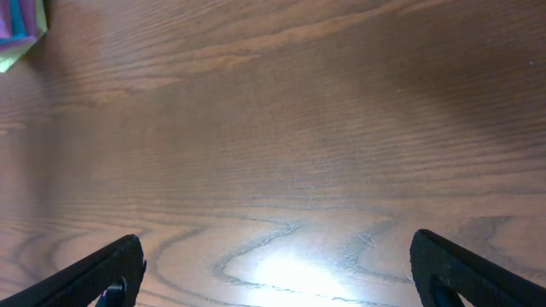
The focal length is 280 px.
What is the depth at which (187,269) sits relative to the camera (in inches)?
12.25

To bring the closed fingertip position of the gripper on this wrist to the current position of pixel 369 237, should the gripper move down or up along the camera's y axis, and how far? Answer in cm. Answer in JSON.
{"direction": "down", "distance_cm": 3.9}

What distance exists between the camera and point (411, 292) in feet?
0.726

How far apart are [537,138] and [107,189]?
45.9 cm

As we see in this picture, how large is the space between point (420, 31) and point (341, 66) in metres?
0.071

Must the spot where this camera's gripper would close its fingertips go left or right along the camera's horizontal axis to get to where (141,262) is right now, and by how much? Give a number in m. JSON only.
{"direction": "left", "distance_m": 0.046}

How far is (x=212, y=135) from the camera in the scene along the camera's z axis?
315 mm

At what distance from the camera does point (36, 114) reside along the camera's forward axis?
0.467 meters

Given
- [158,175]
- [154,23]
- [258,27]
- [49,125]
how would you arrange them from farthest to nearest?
[49,125] → [154,23] → [158,175] → [258,27]

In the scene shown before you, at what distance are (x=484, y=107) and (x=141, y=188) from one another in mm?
368

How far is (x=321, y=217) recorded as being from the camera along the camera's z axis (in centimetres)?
25.6

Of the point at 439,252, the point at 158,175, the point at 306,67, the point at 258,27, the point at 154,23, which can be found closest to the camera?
the point at 439,252

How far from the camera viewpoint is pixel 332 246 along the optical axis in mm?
250

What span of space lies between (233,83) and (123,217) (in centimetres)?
22.6

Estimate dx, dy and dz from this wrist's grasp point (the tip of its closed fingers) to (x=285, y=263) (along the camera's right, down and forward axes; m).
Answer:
(0.015, 0.072, 0.171)

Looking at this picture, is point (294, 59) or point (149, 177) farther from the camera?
point (149, 177)

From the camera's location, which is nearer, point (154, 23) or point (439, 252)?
point (439, 252)

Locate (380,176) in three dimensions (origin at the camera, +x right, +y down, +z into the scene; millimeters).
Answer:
(96, 21, 239)

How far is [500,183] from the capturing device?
20.5cm

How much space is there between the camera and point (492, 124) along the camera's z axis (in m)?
0.211

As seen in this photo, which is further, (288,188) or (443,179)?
(288,188)

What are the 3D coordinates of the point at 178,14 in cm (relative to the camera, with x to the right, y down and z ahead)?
(-11.9, -17.8, 35.6)

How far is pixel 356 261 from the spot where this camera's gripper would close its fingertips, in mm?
175

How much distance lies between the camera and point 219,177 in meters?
0.306

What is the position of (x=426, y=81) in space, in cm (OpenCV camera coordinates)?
(13.2, -6.0, 23.2)

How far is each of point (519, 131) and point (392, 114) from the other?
0.293 feet

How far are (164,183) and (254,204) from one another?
12.5 cm
